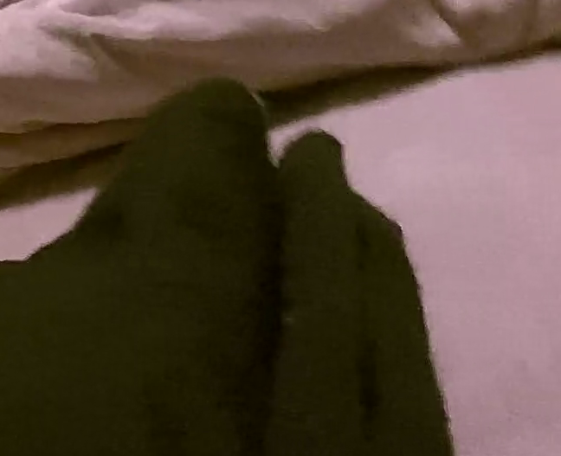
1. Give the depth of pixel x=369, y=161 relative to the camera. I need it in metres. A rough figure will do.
0.37
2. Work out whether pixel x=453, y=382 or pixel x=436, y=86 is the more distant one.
pixel x=436, y=86
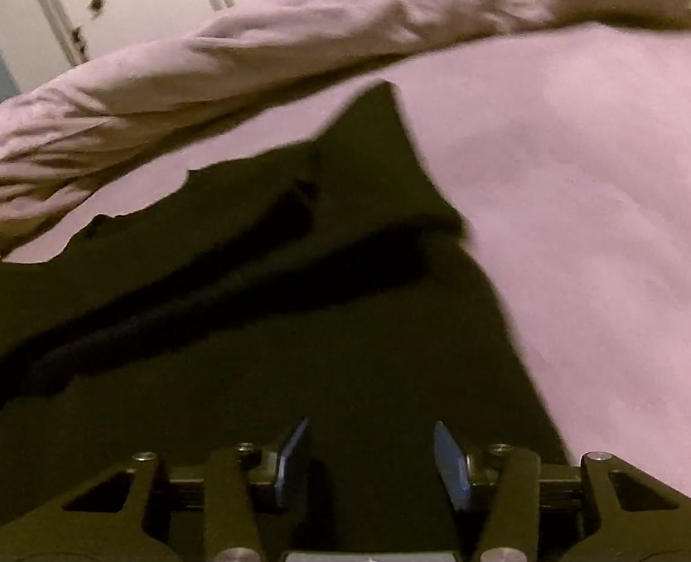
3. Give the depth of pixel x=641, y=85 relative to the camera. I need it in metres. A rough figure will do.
0.32
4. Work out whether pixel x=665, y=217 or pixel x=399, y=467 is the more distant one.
pixel x=665, y=217
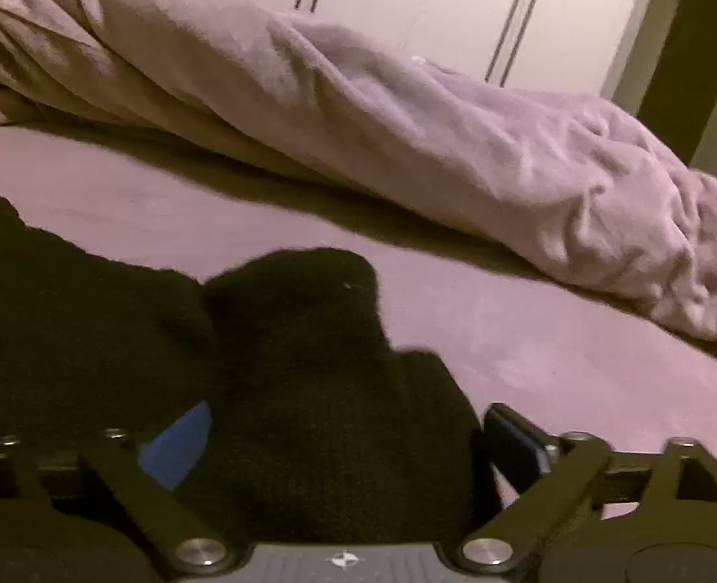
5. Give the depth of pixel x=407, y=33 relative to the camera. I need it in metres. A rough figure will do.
1.68
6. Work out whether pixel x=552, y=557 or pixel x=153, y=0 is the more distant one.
pixel x=153, y=0
